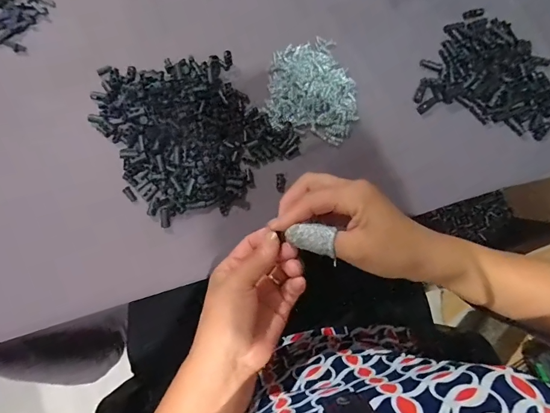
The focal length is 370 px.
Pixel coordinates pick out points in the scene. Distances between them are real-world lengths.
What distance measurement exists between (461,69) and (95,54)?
447mm

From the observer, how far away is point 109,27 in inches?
18.17

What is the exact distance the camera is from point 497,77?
0.440m

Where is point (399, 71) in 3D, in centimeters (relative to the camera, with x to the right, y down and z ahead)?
(15.0, -16.3, 45.0)

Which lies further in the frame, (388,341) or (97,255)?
(97,255)

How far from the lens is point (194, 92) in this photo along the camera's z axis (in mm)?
408

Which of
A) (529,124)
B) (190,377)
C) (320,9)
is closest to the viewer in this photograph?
(190,377)

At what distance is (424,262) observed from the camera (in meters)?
0.293

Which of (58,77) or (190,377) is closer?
(190,377)

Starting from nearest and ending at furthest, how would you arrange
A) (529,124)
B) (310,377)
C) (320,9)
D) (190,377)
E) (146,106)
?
(190,377) → (310,377) → (146,106) → (529,124) → (320,9)

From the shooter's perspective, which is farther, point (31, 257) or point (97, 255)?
point (97, 255)

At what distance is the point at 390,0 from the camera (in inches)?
19.58

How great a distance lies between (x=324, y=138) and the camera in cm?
41.9

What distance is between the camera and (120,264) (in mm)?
532

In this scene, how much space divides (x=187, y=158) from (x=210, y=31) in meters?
0.196

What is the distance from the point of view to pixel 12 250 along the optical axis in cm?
44.7

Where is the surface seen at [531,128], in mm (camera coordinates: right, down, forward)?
(302, -92, 439)

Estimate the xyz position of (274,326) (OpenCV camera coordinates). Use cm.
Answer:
(0.0, 10.4, 32.5)

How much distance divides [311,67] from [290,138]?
0.088 m

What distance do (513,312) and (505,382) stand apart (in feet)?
0.260

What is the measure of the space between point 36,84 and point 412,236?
458 mm

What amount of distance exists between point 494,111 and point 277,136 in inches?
10.25

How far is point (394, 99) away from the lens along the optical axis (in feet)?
1.444
